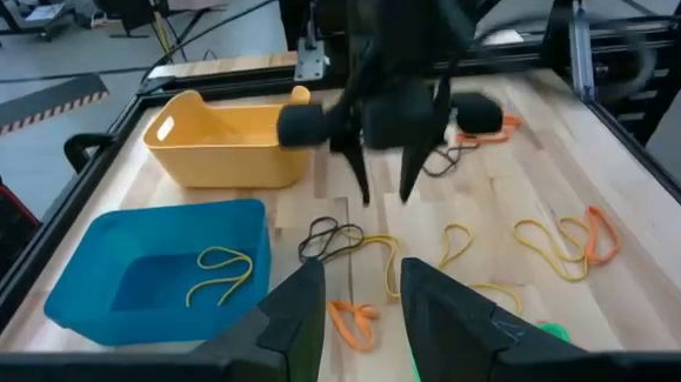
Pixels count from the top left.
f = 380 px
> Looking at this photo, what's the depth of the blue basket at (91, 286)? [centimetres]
37.4 cm
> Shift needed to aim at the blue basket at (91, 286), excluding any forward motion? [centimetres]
Left by 24.6 cm; down by 14.6 cm
